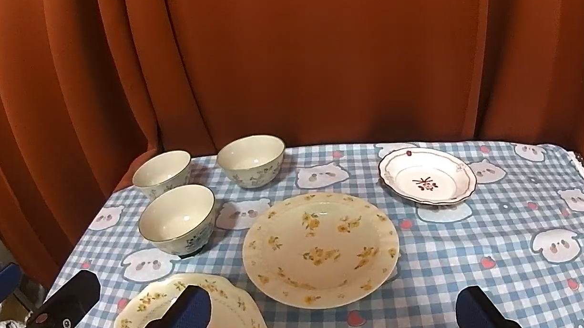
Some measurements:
Out of the cream bowl at (178, 221) and the scalloped plate at (318, 249), the wider one in real life is the scalloped plate.
To reach the scalloped plate at (318, 249), the cream bowl at (178, 221) would have to move horizontally in the image, toward the right.
